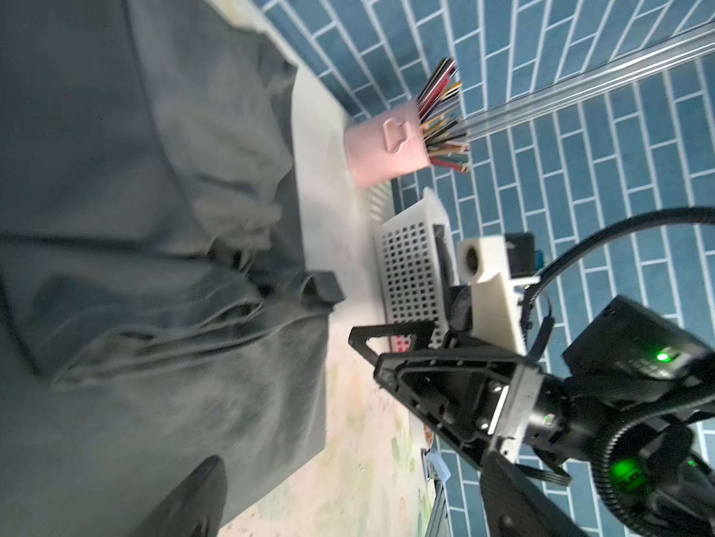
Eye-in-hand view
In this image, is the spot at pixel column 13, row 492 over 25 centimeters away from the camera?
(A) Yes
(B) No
(B) No

